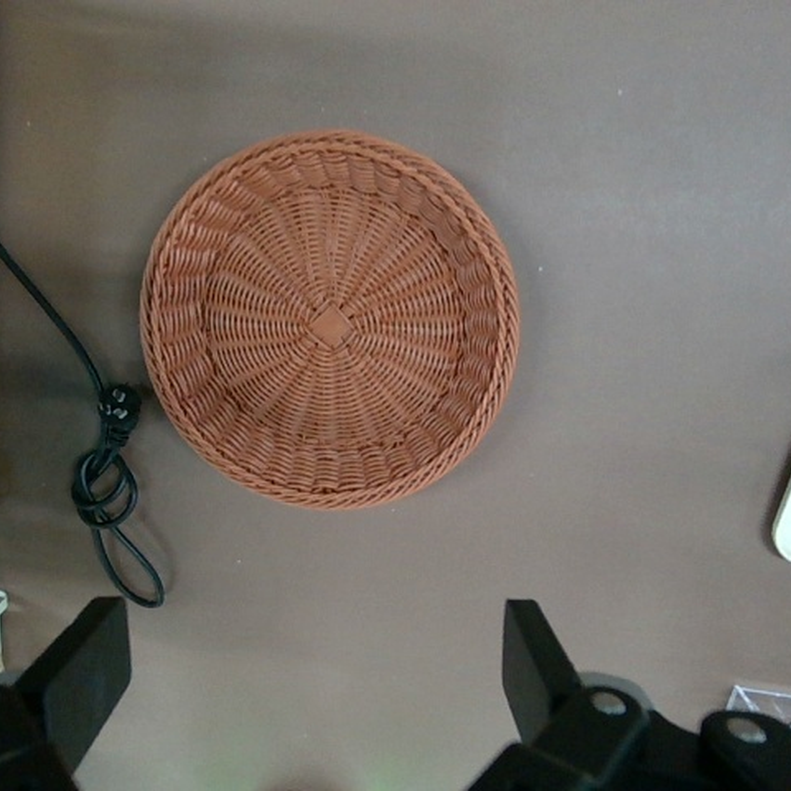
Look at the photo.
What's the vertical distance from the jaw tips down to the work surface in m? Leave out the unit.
0.399
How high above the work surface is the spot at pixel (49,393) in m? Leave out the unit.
0.000
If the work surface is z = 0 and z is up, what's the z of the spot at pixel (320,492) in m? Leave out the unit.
0.053
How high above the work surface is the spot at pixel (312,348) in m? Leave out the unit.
0.016
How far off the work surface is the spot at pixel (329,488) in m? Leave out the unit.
0.047
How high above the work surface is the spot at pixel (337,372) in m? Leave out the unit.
0.016
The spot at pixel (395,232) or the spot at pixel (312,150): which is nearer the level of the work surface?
spot at pixel (395,232)
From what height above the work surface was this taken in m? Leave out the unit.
0.540
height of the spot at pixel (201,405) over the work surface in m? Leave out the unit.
0.035
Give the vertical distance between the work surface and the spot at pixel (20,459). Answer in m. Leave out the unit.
0.000
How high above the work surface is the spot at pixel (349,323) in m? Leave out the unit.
0.018
